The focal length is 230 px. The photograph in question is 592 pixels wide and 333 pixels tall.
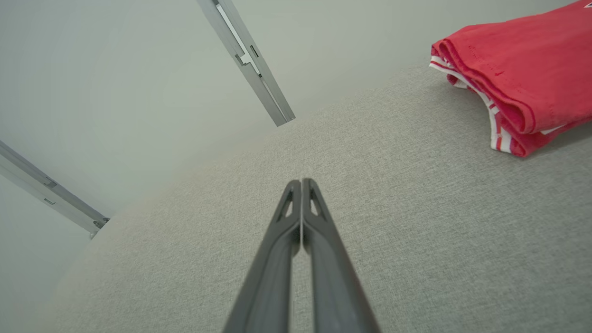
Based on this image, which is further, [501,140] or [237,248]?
[237,248]

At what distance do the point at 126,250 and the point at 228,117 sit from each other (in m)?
0.51

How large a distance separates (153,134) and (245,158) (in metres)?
0.59

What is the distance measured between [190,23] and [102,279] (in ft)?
2.08

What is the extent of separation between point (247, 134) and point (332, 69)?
0.35 meters

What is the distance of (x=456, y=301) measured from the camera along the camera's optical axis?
0.497 feet

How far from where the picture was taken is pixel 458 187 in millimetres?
201

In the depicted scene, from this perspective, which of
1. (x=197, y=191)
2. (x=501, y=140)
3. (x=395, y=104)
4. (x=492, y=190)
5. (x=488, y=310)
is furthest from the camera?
(x=197, y=191)

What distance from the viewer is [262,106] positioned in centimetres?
77.3

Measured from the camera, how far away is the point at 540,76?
183 millimetres

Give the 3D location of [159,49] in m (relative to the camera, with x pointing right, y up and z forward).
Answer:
(-0.397, 0.341, 0.665)

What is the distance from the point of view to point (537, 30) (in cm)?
22.2

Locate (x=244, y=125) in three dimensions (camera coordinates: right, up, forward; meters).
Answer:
(-0.179, 0.142, 0.811)

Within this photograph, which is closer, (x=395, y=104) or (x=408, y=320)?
(x=408, y=320)

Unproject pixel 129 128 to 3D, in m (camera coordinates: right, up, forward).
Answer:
(-0.590, 0.137, 0.813)

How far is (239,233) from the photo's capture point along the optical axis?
28.4cm

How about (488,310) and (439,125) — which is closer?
(488,310)

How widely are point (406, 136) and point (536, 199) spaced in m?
0.13

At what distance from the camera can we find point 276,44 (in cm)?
66.4

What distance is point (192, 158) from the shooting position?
2.921 feet

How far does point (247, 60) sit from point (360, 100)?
17.04 inches

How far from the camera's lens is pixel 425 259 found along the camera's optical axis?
0.18 metres

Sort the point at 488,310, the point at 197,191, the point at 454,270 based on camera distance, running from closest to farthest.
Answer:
the point at 488,310 < the point at 454,270 < the point at 197,191
